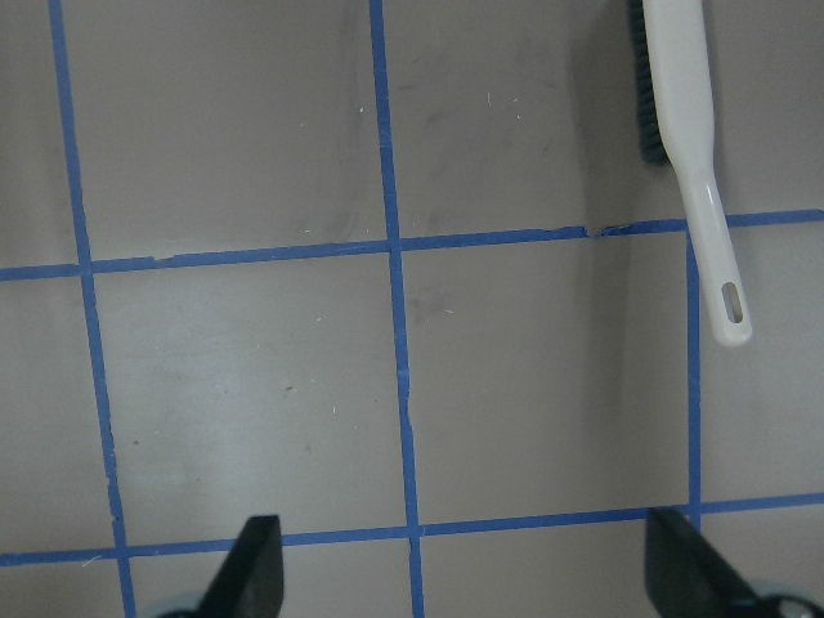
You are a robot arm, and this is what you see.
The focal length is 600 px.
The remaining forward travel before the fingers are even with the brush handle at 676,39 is 27 centimeters.
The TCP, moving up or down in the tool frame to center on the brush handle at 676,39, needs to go 22 centimeters up.
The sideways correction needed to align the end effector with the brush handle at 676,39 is 17 centimeters to the right.
